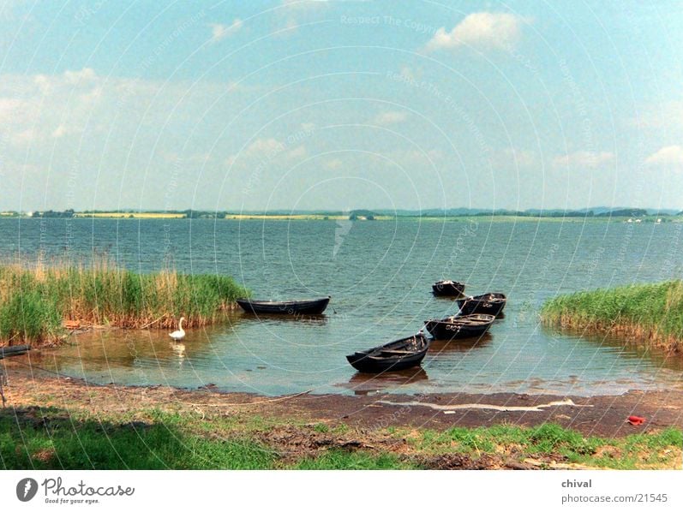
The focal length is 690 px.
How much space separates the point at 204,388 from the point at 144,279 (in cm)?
1051

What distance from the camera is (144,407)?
1492cm

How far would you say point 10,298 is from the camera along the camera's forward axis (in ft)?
70.2

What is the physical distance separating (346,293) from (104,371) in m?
25.9

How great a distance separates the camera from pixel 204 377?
20737mm

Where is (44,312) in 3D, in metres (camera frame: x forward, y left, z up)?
(22.62, 9.76, -1.87)

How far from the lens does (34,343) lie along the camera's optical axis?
2254 cm

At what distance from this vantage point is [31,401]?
14.8 metres

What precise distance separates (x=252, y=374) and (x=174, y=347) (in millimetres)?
4872

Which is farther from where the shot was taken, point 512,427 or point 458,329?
point 458,329

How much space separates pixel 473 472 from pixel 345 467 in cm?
199

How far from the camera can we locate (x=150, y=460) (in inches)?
418

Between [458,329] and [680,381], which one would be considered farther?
[458,329]

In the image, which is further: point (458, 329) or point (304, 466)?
point (458, 329)

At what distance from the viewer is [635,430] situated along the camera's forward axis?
1407 cm

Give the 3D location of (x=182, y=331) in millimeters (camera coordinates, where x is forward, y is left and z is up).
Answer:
(25894, 5988, -2851)

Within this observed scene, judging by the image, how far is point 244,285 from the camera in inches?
1773

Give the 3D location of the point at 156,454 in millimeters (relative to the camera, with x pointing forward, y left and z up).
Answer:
(10978, 2948, -3160)

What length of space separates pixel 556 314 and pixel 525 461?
20566 millimetres

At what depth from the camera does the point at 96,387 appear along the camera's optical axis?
17.8 meters

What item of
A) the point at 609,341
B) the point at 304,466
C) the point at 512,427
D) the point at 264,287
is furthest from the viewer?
the point at 264,287

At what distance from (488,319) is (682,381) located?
1053 centimetres

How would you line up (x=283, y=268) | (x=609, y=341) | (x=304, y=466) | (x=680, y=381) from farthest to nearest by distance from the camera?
(x=283, y=268)
(x=609, y=341)
(x=680, y=381)
(x=304, y=466)
